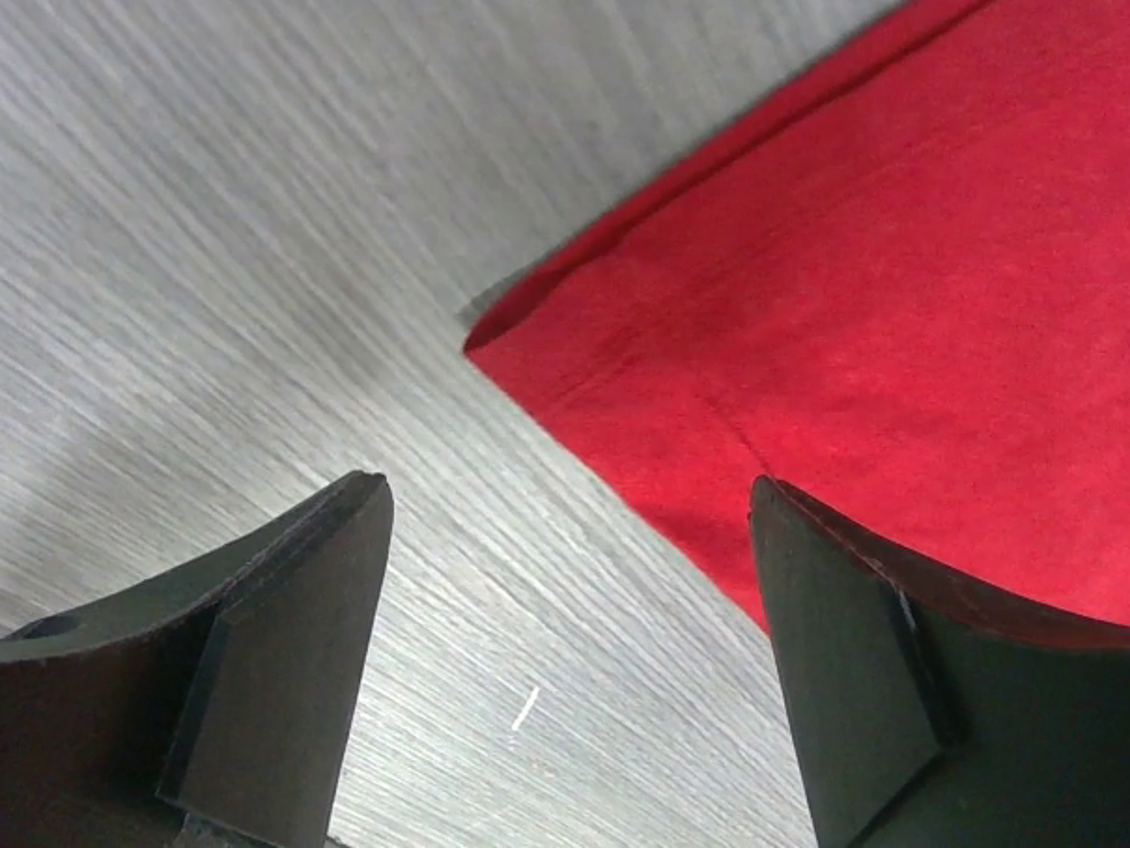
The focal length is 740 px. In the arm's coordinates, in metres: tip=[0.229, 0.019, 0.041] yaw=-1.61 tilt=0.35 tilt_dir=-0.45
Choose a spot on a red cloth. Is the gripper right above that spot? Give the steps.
Red cloth: at (895, 301)
Spot straight below the gripper: (550, 410)
Offset right in the picture ~ 0.081 m
Offset up in the picture ~ 0.024 m
Picture right, in the arm's axes = (cos(yaw), sin(yaw)) = (cos(-1.61), sin(-1.61)) = (-0.039, -0.999)
Picture up, in the arm's axes = (-sin(yaw), cos(yaw)) = (0.999, -0.039)
Move = offset right * picture right + offset up * picture up = 0.081 * (-0.039, -0.999) + 0.024 * (0.999, -0.039) = (0.021, -0.082) m
New position = tip + move = (0.229, 0.019) + (0.021, -0.082) = (0.250, -0.063) m
Length of the move = sqrt(0.021**2 + (-0.082)**2) = 0.085 m
Lined up (within 0.02 m)? 0.085 >= 0.02, so no
